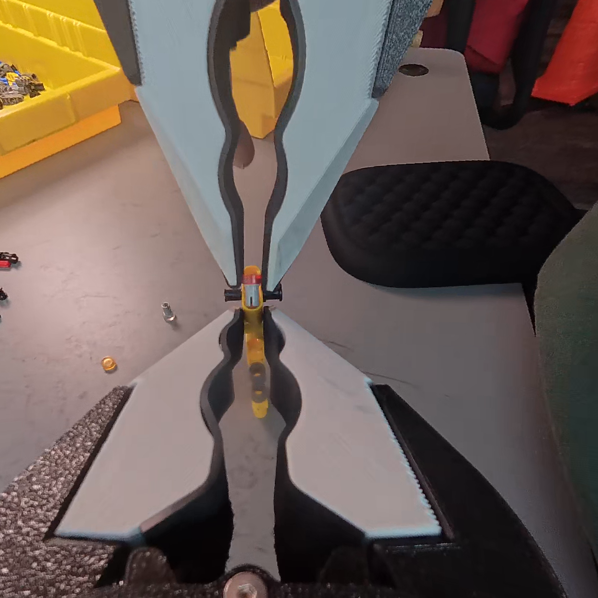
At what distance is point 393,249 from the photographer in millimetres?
272

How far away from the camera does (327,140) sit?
0.113m

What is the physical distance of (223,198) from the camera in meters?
0.118

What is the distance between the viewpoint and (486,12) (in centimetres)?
100.8

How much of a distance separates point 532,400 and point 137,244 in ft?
0.920

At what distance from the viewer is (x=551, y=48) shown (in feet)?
8.998

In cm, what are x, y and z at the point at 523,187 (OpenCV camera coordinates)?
(16.7, -8.1, 33.1)

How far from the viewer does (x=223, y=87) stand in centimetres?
11.4

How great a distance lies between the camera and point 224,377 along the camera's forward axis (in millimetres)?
99

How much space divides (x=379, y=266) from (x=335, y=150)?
16.3 centimetres

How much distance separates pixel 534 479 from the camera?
19.2cm

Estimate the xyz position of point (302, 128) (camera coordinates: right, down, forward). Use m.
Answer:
(0.000, -0.044, 0.111)

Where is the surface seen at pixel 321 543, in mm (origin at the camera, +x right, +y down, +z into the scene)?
(4, 45, 66)

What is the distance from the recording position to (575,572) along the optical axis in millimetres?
165
